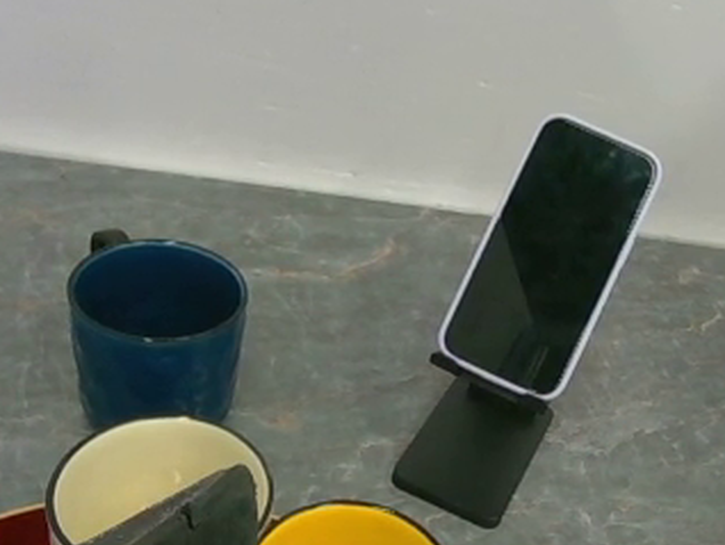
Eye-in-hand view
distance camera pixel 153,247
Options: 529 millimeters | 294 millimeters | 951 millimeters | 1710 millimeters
529 millimeters
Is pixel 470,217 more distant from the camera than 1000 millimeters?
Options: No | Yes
No
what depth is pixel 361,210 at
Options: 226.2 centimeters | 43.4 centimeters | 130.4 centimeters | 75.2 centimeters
75.2 centimeters
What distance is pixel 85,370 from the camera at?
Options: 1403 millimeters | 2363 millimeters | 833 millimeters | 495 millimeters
495 millimeters
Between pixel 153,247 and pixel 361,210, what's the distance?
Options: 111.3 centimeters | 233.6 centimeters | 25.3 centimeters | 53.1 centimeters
25.3 centimeters
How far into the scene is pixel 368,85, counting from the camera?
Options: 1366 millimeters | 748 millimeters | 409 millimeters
748 millimeters
